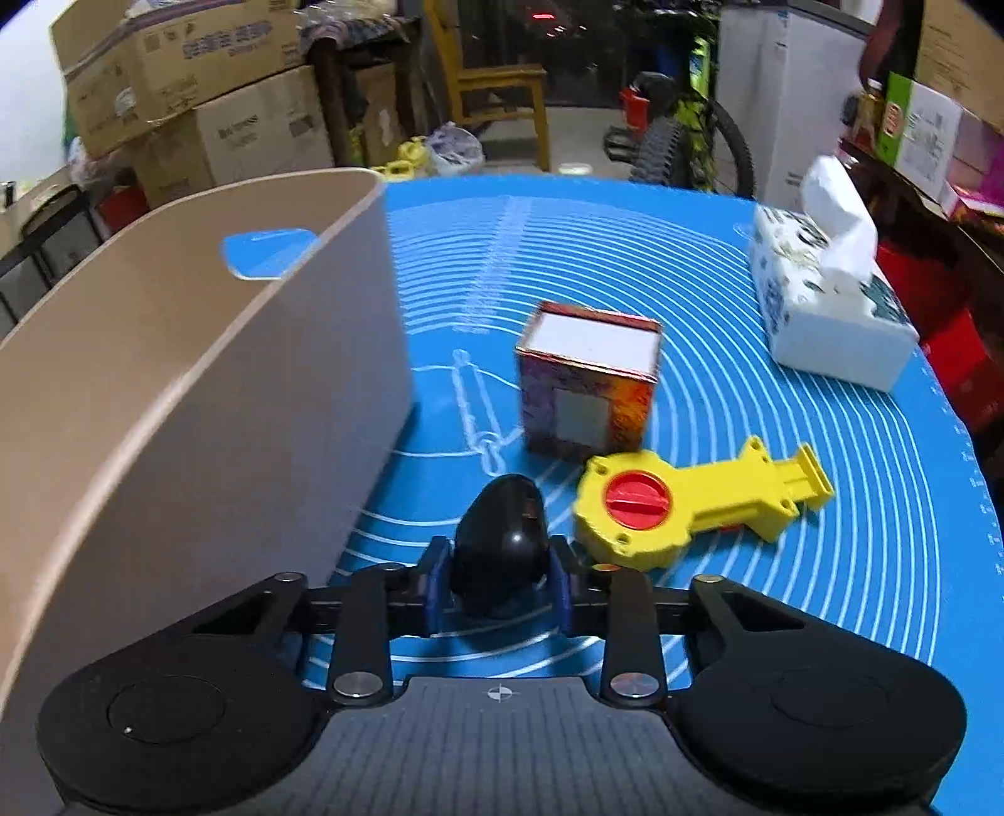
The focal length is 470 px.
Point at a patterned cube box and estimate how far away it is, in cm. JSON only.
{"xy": [590, 382], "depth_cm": 17.1}
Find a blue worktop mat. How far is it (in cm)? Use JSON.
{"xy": [847, 502], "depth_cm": 17.9}
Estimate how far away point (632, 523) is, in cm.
16.3
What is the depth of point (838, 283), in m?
0.191
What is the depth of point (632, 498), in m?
0.167
